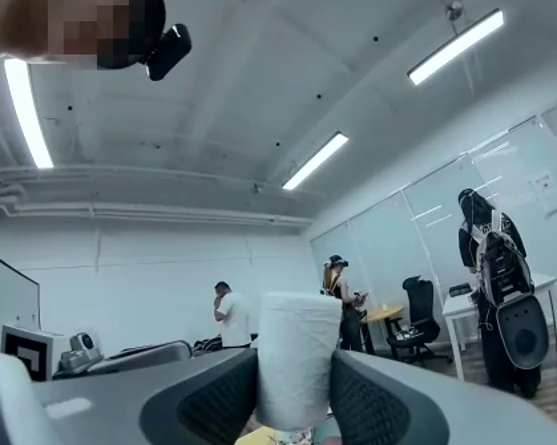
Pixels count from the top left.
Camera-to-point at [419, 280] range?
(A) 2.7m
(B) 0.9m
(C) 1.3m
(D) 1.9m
(D) 1.9m
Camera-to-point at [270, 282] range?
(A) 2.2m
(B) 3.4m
(B) 3.4m
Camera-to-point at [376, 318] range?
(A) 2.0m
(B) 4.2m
(A) 2.0m
